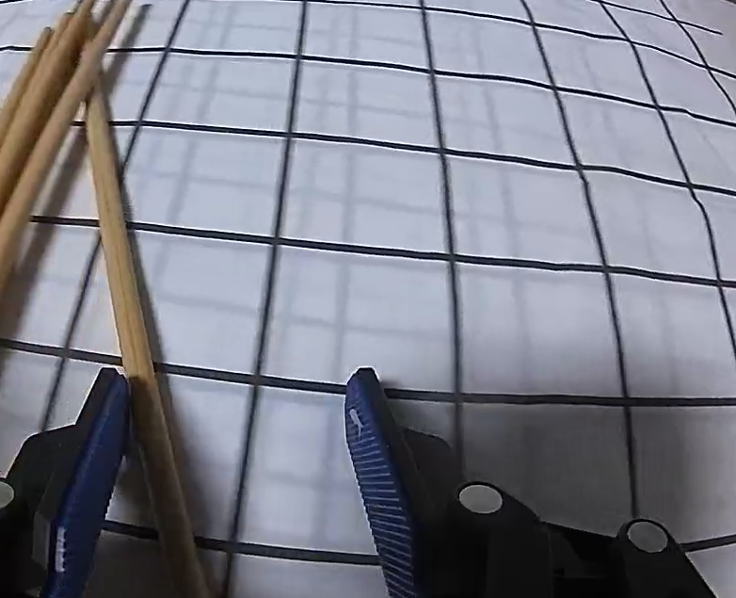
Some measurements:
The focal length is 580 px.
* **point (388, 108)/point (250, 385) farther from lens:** Point (388, 108)
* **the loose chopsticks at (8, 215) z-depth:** 13.5 cm
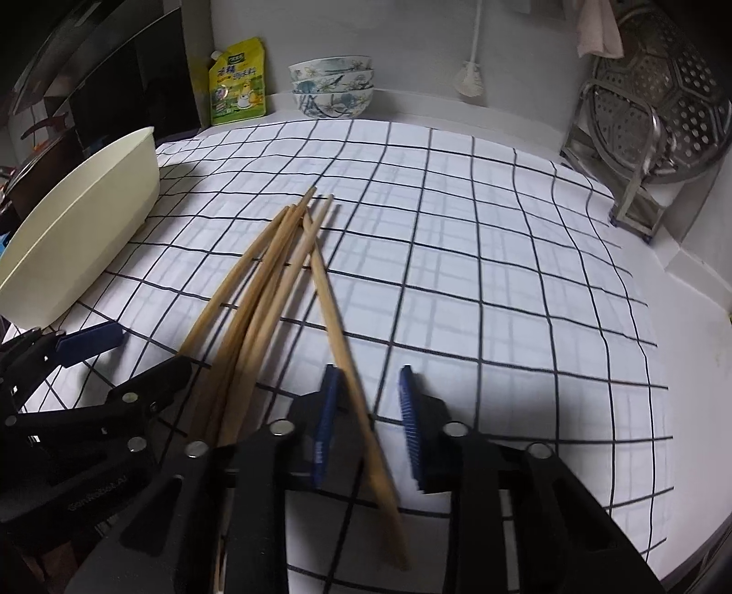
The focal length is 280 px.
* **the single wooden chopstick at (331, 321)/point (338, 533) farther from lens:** The single wooden chopstick at (331, 321)
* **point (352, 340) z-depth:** 14.3 cm
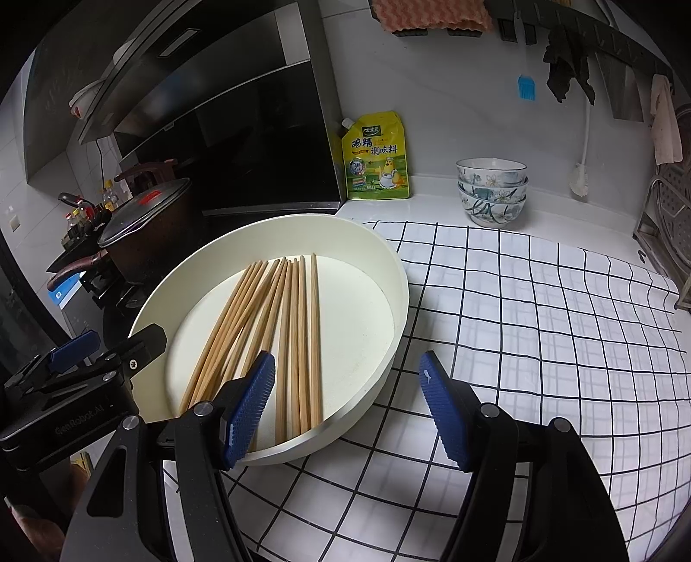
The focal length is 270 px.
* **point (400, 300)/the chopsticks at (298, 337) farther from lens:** The chopsticks at (298, 337)
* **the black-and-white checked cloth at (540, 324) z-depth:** 23.7 cm
